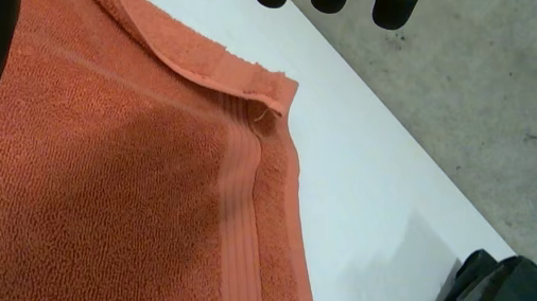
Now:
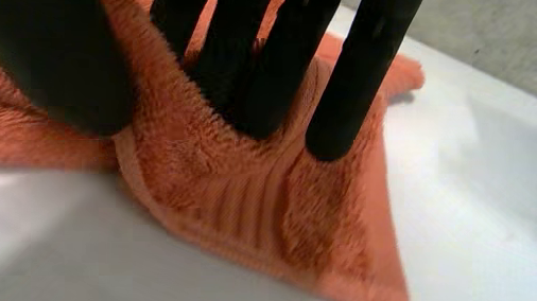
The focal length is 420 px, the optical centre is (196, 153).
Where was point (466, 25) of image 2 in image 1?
[457, 144]
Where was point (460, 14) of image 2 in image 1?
[456, 132]
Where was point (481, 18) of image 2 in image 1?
[471, 143]
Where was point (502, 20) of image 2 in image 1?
[486, 152]
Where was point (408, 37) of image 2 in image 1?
[408, 133]
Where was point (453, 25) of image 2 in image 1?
[448, 139]
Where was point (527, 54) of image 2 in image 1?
[495, 187]
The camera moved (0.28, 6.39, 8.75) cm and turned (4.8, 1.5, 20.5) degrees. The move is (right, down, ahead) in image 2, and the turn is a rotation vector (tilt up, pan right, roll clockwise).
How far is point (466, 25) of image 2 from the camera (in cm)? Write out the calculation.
In image 1: (457, 144)
Lens distortion: small
Without the rotation = (457, 144) rotated by (-4.8, -1.5, -20.5) degrees = (427, 91)
Disparity in y = 91 - 25 = 66 px
Pixels from centre = 91 - 153 = -62 px
Depth = (focal length * move down - pixels from centre * move ahead) / disparity = (420 * 6.39 - (-62) * 8.75) / 66 = (2683.8 - (-542.5)) / 66 = 3226.3 / 66 = 48.9 cm
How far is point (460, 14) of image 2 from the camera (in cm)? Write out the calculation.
In image 1: (456, 132)
Lens distortion: small
Without the rotation = (456, 132) rotated by (-4.8, -1.5, -20.5) degrees = (422, 81)
Disparity in y = 81 - 14 = 67 px
Pixels from centre = 81 - 153 = -72 px
Depth = (focal length * move down - pixels from centre * move ahead) / disparity = (420 * 6.39 - (-72) * 8.75) / 67 = (2683.8 - (-630)) / 67 = 3313.8 / 67 = 49.5 cm
